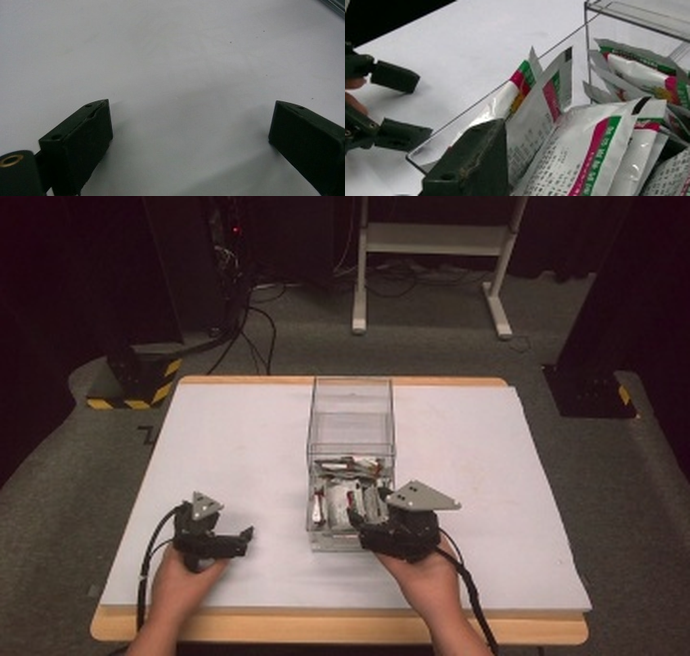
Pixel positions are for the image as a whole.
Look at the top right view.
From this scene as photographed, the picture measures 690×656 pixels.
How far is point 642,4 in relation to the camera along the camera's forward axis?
261 millimetres

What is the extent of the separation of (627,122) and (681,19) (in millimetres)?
239

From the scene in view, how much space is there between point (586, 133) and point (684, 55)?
0.081 meters

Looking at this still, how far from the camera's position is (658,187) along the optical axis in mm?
129

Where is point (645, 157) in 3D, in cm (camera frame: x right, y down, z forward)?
(5.3, 2.5, 13.3)

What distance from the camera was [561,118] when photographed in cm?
19.4

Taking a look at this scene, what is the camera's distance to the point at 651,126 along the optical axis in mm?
139

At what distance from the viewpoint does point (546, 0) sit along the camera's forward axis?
0.502 m

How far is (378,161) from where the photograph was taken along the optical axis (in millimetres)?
308

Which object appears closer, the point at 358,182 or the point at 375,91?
the point at 358,182

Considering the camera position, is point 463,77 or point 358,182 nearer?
point 358,182

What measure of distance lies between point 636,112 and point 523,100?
60 mm

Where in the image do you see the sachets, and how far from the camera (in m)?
(591, 179), 0.132 m

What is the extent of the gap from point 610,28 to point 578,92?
0.151ft

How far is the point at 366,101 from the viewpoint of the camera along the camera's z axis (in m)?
0.382

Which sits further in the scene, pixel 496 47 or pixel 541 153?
pixel 496 47

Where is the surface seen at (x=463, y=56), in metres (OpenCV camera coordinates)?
(-0.060, -0.047, 0.419)

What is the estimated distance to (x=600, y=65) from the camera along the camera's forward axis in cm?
22.4
